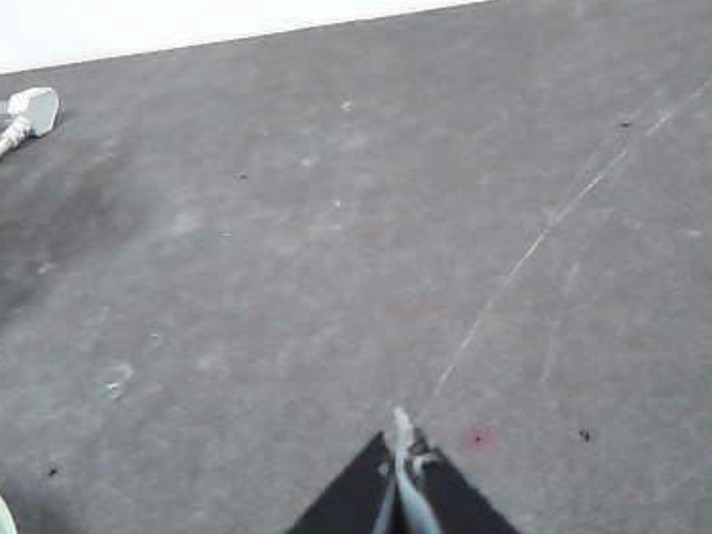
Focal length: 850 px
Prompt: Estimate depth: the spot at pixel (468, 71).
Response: ~60.8 cm

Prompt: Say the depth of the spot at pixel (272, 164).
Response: ~53.5 cm

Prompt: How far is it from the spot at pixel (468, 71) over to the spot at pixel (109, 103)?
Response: ~28.6 cm

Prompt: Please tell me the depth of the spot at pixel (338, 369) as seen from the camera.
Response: ~34.9 cm

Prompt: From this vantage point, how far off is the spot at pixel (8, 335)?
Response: ~41.9 cm

